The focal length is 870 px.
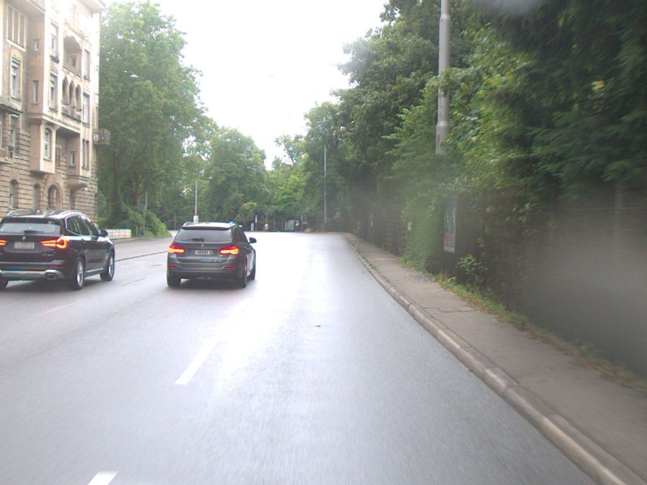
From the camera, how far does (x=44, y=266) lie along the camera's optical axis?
1730 centimetres

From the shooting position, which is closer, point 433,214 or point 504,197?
point 504,197

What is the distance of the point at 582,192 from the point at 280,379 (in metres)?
3.75

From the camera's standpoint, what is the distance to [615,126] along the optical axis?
9.54 metres

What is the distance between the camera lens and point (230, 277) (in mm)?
18706

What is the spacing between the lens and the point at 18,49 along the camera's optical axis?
55168 mm

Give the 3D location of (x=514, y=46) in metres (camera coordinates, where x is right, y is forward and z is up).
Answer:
(2.24, 10.11, 2.20)

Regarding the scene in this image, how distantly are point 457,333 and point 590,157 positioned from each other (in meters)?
3.39

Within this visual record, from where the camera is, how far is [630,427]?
605 centimetres

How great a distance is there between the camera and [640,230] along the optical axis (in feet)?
27.0

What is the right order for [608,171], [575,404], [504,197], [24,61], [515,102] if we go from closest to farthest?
[575,404], [608,171], [515,102], [504,197], [24,61]

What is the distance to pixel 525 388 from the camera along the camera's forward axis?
7.55m

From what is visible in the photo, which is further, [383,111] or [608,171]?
[383,111]

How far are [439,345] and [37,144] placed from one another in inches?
2030

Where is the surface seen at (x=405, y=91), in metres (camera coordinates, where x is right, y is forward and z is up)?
(3.60, 38.02, 6.35)

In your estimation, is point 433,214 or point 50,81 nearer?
point 433,214

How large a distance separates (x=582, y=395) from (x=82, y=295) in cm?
1243

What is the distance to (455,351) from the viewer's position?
10577 mm

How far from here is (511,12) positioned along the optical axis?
8.74 m

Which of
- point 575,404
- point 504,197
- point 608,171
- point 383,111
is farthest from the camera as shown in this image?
point 383,111

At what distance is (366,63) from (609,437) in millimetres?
36894

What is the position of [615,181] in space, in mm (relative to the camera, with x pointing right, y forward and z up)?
(2952, 8718, 591)

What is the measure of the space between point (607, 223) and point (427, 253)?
11971mm
